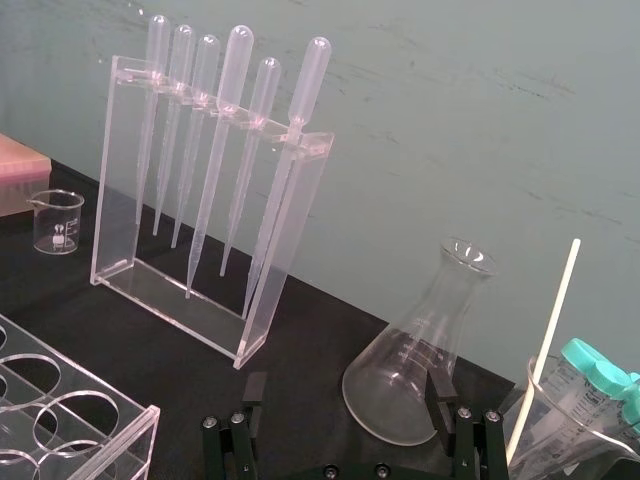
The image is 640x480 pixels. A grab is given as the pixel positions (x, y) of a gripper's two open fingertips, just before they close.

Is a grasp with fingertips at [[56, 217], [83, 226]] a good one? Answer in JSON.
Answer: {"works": false, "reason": "too_narrow"}

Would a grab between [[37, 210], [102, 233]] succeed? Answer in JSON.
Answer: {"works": true}

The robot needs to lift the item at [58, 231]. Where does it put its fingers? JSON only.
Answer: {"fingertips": [[13, 226], [95, 228]]}

